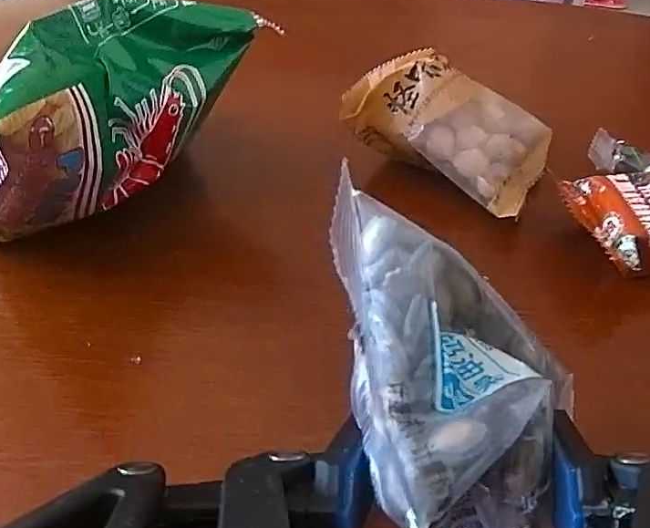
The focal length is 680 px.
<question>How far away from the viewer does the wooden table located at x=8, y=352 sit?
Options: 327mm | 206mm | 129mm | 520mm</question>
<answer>206mm</answer>
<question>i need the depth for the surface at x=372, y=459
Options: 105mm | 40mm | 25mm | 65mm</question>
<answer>105mm</answer>
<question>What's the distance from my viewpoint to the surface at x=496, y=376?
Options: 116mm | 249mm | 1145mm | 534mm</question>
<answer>116mm</answer>
